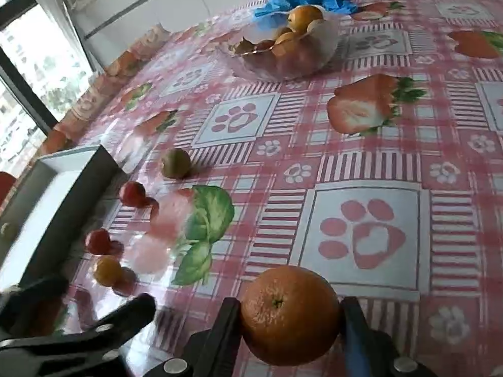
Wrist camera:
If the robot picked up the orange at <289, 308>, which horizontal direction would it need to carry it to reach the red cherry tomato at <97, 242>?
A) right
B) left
B
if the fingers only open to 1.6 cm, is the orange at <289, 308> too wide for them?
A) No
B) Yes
B
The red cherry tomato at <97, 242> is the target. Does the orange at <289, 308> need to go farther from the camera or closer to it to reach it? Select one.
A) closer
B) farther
B
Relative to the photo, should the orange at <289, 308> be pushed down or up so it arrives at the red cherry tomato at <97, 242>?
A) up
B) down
A
